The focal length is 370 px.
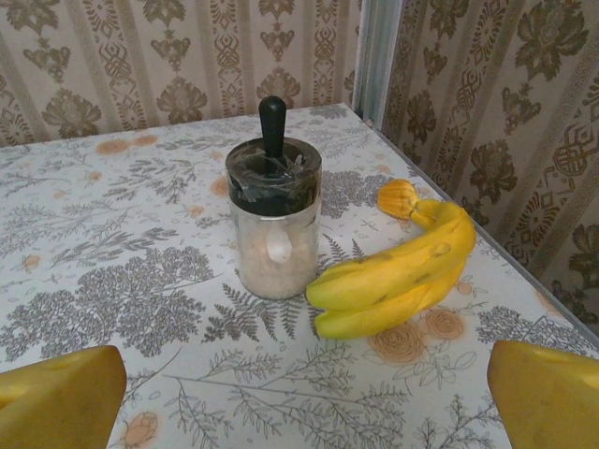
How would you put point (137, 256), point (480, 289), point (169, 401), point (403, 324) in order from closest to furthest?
point (169, 401)
point (403, 324)
point (480, 289)
point (137, 256)

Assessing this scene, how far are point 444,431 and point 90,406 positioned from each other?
20.6 centimetres

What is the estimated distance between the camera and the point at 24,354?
24.8 centimetres

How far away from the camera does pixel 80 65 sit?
0.45 m

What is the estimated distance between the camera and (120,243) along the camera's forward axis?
1.089 ft

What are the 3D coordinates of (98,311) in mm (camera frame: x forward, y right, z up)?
(275, -155, -67)

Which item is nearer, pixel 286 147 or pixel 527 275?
pixel 286 147

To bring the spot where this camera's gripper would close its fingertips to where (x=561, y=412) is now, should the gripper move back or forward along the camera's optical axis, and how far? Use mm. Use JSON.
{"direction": "back", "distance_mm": 24}

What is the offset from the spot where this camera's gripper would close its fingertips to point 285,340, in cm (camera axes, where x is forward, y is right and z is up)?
(16.7, -1.3, -4.7)

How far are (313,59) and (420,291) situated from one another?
0.41 meters

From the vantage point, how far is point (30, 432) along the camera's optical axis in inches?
2.52

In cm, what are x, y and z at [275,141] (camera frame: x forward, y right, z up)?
(22.5, -1.6, 5.1)

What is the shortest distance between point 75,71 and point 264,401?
45.4 cm

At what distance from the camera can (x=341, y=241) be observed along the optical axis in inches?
13.30

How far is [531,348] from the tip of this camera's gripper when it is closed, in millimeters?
52

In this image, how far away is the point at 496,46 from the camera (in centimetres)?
35.7

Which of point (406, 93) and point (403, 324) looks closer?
point (403, 324)

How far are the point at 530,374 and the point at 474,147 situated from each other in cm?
38.5

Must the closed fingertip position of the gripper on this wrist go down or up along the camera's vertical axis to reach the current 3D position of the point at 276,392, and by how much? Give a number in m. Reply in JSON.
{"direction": "down", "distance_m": 0.072}

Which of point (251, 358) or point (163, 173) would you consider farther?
point (163, 173)

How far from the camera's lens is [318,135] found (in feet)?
1.62

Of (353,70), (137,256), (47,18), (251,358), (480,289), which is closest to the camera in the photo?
(251,358)

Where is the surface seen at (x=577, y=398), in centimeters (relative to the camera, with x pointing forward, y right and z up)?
(6.6, 5.0, -3.2)

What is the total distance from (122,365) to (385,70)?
55.1 cm

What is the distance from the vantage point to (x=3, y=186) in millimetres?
394

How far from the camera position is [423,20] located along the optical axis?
0.45 metres

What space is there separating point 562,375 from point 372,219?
0.29 m
